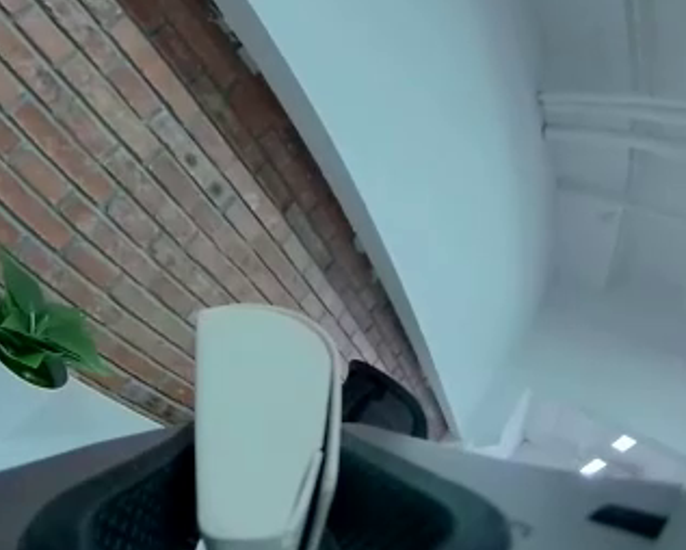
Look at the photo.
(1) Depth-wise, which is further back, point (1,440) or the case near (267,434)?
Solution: Point (1,440)
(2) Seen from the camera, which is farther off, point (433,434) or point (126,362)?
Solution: Point (433,434)
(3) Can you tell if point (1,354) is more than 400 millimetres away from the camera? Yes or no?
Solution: No
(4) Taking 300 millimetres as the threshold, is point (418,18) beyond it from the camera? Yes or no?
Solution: Yes
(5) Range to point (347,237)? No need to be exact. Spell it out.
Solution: One thousand eight millimetres
